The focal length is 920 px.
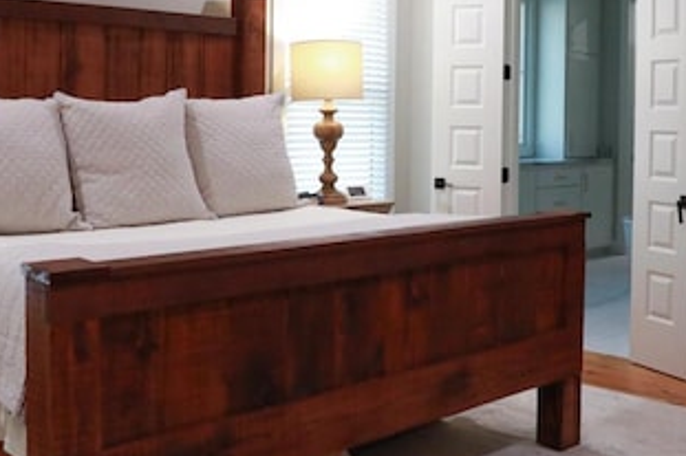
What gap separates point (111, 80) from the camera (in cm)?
427

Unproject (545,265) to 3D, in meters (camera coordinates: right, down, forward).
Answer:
(0.72, 0.13, 3.22)

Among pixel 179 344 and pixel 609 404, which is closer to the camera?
pixel 179 344

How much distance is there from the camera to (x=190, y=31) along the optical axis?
4.54 m

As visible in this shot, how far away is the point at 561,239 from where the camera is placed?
3.26 meters

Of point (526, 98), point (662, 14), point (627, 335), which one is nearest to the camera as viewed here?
point (662, 14)

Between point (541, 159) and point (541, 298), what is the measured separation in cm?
463

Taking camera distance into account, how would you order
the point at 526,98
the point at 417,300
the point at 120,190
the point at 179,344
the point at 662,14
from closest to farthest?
the point at 179,344 < the point at 417,300 < the point at 120,190 < the point at 662,14 < the point at 526,98

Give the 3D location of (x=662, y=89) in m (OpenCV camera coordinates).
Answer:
(1.55, -0.67, 4.29)

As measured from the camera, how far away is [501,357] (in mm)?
3051

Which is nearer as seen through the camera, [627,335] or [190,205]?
[190,205]

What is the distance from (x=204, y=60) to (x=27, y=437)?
2.78m

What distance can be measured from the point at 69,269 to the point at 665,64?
319 cm

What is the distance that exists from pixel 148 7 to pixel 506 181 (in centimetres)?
213

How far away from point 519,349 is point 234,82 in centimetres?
230

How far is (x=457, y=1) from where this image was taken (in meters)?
5.15

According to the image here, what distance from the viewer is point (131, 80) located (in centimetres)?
433

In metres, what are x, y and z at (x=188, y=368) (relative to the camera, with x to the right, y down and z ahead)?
(-0.36, 0.33, 2.29)

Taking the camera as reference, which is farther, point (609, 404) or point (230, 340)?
point (609, 404)

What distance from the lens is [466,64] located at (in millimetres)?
5167

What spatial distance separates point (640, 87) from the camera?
443cm

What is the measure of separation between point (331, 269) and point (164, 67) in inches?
88.9

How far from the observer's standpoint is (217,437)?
7.72 ft
